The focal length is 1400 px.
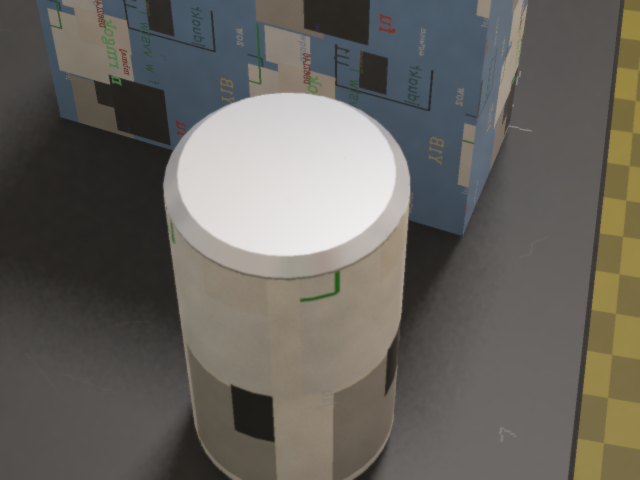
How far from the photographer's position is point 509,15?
0.469 m

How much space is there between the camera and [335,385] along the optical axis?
1.306ft

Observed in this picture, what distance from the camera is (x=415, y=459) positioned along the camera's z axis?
1.497ft

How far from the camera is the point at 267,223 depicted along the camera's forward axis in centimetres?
36.1

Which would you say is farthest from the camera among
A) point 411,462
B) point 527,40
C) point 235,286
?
point 527,40

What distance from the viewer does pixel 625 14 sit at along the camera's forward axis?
4.987 feet

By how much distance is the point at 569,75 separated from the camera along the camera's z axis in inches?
22.38

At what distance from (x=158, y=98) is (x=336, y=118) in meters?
0.153

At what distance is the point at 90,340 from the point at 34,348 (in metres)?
0.019

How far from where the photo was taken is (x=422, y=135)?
483 mm

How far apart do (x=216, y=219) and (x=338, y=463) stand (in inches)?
4.26

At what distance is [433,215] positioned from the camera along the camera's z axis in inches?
20.16

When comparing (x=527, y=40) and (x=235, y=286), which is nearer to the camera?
(x=235, y=286)

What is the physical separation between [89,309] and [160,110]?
0.271 feet

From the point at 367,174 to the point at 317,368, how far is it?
5.7cm

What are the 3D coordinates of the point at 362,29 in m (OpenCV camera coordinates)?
(0.014, -0.068, 0.456)

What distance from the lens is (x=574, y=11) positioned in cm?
59.3

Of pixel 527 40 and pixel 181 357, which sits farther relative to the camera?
pixel 527 40

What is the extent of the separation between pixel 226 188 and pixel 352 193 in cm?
3.3

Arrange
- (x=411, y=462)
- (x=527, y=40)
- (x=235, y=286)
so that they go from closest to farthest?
(x=235, y=286), (x=411, y=462), (x=527, y=40)

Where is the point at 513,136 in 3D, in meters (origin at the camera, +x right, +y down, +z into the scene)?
(0.076, -0.040, 0.547)

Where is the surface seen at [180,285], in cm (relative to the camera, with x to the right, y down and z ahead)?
(-3.9, 1.3, 38.8)
